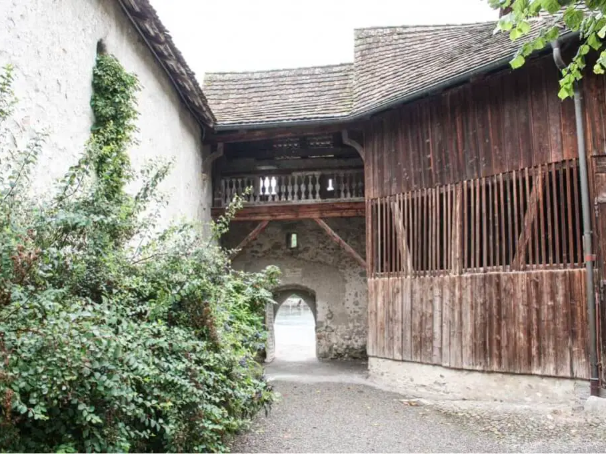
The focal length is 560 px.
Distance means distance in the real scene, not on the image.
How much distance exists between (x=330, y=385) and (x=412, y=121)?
16.6ft

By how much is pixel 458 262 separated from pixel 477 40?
13.4 ft

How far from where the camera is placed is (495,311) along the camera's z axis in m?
8.42

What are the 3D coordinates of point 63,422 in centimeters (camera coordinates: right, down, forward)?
(-171, 140, 398)

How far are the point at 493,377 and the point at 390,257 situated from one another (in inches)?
116

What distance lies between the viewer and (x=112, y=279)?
4624 mm

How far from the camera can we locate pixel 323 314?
1364 centimetres

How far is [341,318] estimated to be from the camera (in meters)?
13.6

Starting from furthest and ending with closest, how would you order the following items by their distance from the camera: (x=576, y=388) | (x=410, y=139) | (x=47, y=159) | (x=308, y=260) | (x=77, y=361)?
(x=308, y=260) → (x=410, y=139) → (x=576, y=388) → (x=47, y=159) → (x=77, y=361)

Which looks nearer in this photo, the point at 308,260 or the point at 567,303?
the point at 567,303

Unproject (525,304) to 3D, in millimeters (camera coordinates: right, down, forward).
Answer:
(3174, 1108, 8076)

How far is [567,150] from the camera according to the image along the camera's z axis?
7.86 m

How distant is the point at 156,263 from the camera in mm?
5141

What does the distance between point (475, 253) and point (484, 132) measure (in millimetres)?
1974

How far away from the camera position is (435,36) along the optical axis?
1228cm

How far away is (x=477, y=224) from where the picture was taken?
8935 millimetres

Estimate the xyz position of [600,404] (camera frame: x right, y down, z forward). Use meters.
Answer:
(3.77, 2.25, 7.20)

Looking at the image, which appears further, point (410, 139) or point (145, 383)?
point (410, 139)

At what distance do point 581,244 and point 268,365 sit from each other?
8.01 metres

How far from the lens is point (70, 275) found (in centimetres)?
424

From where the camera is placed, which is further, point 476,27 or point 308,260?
point 308,260

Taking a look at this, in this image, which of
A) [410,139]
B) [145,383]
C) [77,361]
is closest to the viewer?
[77,361]

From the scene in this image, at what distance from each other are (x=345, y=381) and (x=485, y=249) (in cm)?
388
